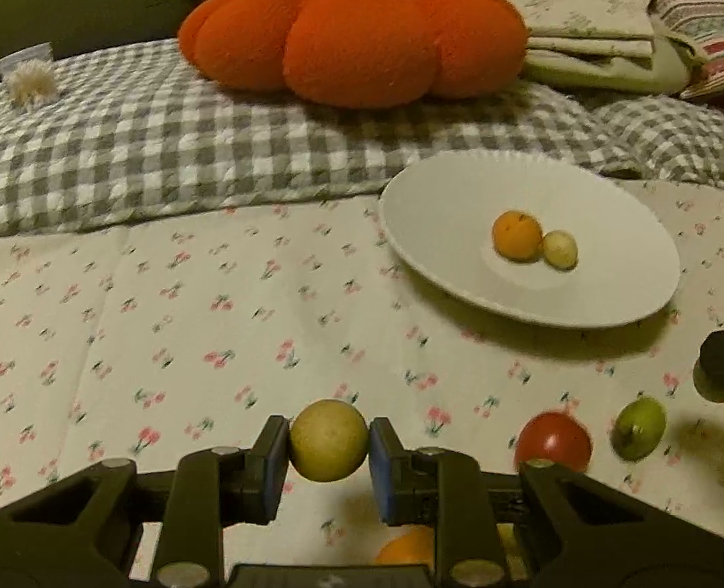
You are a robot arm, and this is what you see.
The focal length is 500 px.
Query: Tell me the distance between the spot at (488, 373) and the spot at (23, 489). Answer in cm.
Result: approx. 26.3 cm
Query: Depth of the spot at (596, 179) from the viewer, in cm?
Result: approx. 37.8 cm
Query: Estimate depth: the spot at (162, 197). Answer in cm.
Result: approx. 38.0 cm
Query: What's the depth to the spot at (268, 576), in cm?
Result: approx. 5.9 cm
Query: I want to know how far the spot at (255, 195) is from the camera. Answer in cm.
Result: approx. 39.1 cm
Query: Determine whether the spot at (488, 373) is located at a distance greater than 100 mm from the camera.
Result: yes
